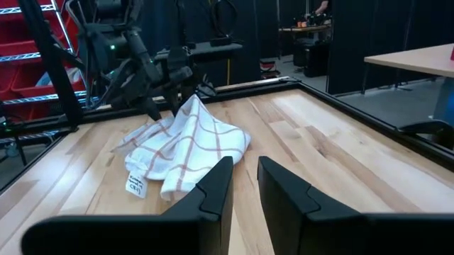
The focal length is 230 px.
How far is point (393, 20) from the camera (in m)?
2.607
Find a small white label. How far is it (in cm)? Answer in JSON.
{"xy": [136, 183], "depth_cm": 38.9}
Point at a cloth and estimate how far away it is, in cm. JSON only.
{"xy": [158, 149], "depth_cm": 43.6}
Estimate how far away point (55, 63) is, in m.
0.645
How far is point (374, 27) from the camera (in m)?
2.614
